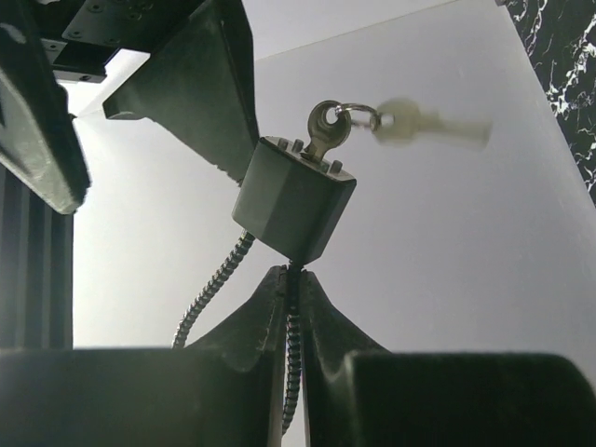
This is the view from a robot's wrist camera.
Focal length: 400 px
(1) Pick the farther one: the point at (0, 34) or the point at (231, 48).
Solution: I'd go with the point at (231, 48).
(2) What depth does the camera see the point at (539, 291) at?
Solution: Maybe 62.9 centimeters.
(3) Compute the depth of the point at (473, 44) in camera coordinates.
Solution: That's 77.8 centimeters.
